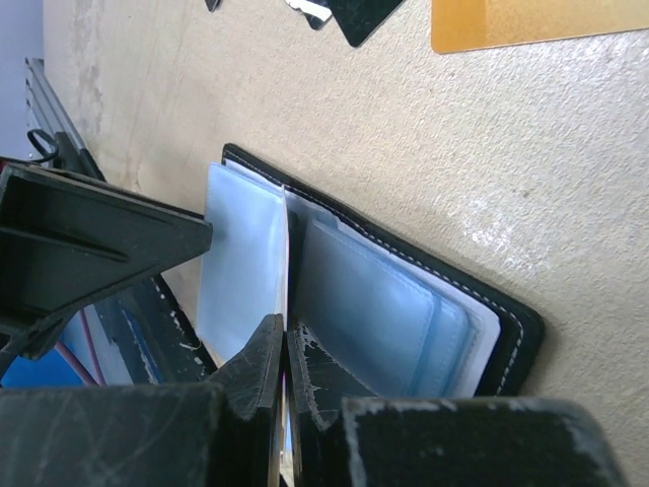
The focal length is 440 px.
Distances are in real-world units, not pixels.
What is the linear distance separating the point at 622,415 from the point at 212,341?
0.171 meters

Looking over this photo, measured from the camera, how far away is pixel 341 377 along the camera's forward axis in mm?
88

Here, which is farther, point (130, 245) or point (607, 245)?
point (130, 245)

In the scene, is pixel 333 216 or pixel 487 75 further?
pixel 333 216

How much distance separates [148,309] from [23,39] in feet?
1.552

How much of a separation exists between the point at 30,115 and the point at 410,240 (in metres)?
0.649

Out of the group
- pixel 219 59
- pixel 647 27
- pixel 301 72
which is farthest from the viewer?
pixel 219 59

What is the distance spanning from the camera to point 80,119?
41.6 cm

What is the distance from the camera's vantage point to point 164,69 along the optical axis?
0.836 feet

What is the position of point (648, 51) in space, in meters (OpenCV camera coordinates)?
(0.062, -0.037, 0.089)

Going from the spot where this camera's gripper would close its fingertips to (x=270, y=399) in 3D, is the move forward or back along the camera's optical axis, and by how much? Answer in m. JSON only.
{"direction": "back", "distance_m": 0.071}

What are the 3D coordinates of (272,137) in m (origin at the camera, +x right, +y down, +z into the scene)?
(-0.022, -0.044, 0.183)

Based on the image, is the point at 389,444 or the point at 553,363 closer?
the point at 389,444

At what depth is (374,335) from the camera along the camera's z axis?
0.144 meters

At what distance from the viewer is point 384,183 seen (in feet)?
0.463

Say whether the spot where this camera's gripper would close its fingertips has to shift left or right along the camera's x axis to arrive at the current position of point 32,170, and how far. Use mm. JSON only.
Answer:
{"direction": "left", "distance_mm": 98}

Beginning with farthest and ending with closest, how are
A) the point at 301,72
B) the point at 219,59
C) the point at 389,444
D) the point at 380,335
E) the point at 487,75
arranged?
the point at 219,59, the point at 301,72, the point at 380,335, the point at 487,75, the point at 389,444

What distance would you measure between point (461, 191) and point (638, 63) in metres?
0.045

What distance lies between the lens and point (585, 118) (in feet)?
0.322

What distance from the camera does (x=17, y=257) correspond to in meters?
0.166

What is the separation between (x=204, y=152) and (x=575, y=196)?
0.587 feet

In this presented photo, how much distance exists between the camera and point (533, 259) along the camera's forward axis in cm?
10.9

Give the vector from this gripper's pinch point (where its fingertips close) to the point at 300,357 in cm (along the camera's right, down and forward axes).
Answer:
(0.8, -0.3, -4.9)

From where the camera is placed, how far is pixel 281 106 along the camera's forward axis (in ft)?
0.577

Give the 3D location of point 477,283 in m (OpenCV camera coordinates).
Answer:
(0.040, 0.011, 0.118)

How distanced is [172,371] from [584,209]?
265mm

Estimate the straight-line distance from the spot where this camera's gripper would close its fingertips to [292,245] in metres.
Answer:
0.037
